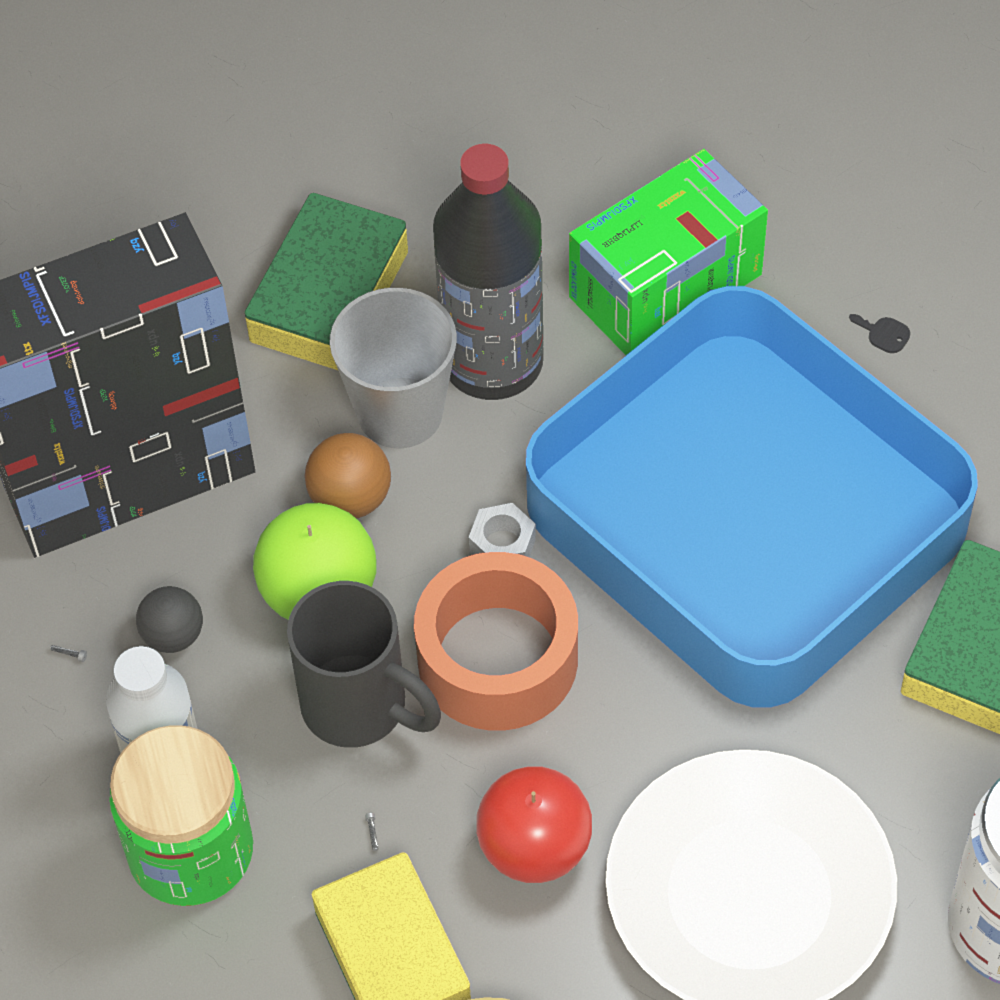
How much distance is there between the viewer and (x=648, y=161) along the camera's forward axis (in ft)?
6.573

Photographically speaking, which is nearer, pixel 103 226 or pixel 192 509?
pixel 192 509

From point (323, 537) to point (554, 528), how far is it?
0.157 m

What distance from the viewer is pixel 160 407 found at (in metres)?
1.763

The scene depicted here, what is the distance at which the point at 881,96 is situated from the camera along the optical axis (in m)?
2.031

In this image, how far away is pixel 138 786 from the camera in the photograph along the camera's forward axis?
1.634 metres

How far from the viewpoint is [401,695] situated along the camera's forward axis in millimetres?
1752

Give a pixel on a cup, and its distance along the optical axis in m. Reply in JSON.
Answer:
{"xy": [395, 356], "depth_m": 1.887}

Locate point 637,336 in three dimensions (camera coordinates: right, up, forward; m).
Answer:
(0.093, 0.111, 1.892)

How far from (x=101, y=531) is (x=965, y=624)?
0.566 metres

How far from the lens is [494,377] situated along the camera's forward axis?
1873mm

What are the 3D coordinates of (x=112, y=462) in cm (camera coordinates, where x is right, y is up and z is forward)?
(-24.8, 2.4, 178.8)

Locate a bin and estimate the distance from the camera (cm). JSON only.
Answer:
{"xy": [749, 494], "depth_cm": 184.8}

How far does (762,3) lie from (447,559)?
532 millimetres

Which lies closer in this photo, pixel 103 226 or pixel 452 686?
pixel 452 686

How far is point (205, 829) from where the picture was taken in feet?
5.341

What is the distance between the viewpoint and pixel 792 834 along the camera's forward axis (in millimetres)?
1715

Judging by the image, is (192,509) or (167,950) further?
(192,509)

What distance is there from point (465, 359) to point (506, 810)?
34.4 centimetres
